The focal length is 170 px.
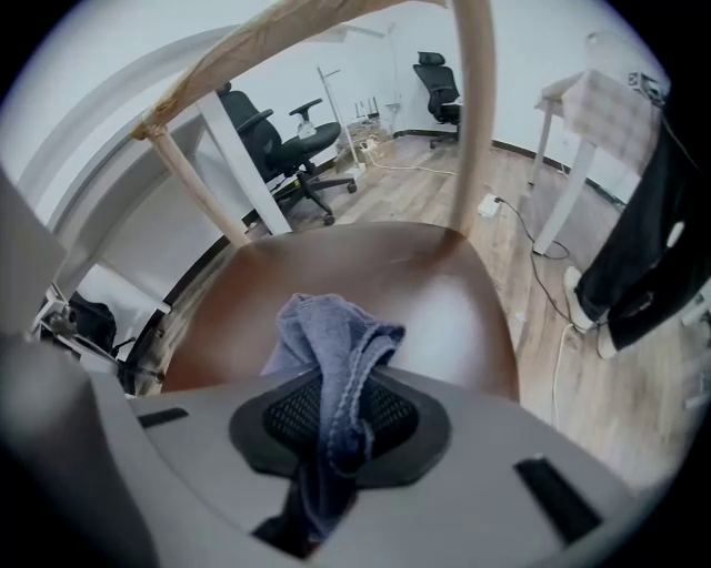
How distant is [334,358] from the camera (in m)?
0.083

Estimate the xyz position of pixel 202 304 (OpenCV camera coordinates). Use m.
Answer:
(-0.221, 0.031, 0.210)

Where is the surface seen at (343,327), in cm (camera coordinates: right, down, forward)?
(-0.2, 2.5, 9.3)

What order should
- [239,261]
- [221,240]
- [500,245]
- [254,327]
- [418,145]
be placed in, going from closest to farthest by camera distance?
[254,327] → [239,261] → [500,245] → [221,240] → [418,145]

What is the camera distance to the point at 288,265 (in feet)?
0.653

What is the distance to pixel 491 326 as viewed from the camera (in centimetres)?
10.6

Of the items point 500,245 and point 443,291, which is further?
point 500,245

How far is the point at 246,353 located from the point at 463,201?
263 millimetres

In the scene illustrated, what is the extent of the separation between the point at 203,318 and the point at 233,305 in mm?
63

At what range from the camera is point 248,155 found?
0.335 metres

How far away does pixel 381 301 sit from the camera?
0.143 m

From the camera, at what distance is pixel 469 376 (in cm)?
9.4

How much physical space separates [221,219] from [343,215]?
0.824 metres

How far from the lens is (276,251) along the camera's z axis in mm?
224

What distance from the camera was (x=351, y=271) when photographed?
0.556 ft

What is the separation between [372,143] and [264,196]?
1482 millimetres

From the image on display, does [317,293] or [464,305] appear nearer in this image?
[464,305]
